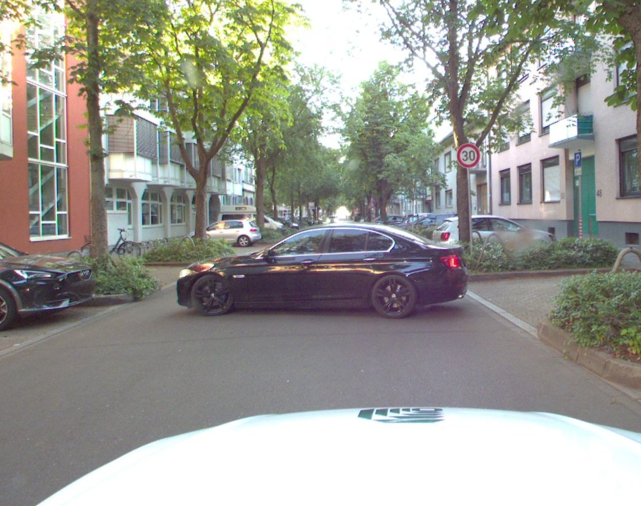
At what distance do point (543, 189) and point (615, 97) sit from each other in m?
16.8

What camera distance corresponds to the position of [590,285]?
5.47 m

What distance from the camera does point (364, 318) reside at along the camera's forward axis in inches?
304

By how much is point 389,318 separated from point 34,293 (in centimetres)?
538

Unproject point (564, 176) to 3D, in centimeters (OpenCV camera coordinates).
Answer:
(999, -304, 1962)

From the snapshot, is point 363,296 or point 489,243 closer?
point 363,296

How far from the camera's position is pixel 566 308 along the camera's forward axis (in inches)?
232

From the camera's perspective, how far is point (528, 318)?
714 cm

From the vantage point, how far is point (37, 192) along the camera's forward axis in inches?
877

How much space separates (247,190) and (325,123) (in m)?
26.3

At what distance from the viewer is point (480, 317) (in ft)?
24.6

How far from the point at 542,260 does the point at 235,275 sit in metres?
7.60

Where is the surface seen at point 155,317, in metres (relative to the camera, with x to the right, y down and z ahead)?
(-2.55, 0.99, 8.91)

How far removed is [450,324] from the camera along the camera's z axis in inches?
286

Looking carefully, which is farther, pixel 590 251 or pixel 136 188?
pixel 136 188

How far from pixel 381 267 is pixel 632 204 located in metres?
11.4

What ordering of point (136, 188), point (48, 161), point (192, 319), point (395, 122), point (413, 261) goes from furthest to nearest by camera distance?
point (395, 122) > point (136, 188) > point (48, 161) > point (192, 319) > point (413, 261)

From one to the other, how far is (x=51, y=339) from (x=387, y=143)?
32.0 m

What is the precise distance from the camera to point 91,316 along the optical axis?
9519mm

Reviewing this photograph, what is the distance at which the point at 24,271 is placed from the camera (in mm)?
8486

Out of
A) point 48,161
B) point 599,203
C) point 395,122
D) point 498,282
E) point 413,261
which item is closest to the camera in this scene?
point 413,261

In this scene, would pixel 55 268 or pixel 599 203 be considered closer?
pixel 55 268

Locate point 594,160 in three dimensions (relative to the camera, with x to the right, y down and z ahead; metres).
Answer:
(10.04, -3.30, 17.42)
